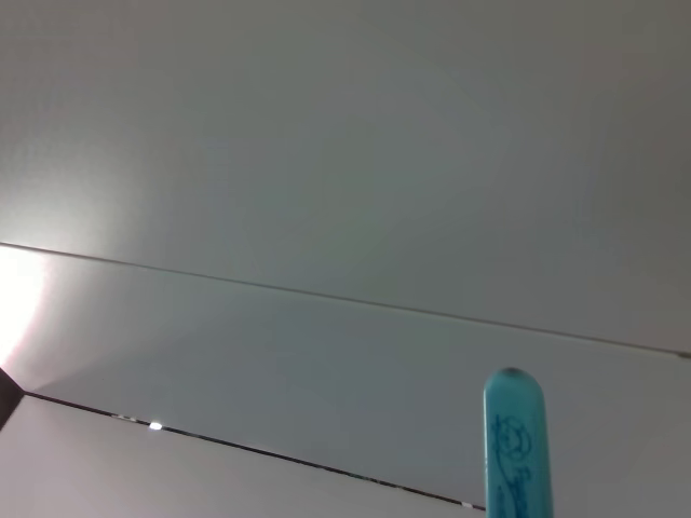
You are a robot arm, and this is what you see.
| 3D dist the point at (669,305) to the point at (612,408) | 0.147 m |
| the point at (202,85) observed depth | 0.418 m |
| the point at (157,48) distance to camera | 0.406 m |
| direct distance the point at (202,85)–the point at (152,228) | 0.181 m |
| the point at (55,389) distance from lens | 0.970 m |
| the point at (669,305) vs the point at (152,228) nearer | the point at (669,305) |
